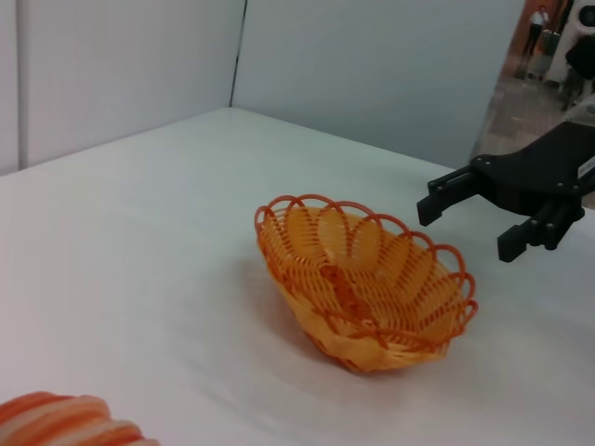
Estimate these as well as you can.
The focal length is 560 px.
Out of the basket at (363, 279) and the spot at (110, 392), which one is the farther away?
the basket at (363, 279)
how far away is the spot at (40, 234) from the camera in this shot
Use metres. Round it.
0.40 metres
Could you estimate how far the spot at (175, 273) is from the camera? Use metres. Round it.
0.39 metres
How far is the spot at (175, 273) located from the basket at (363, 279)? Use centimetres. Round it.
13 centimetres
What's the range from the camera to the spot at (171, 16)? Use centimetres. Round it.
63 centimetres
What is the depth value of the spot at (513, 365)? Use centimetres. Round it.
37 centimetres
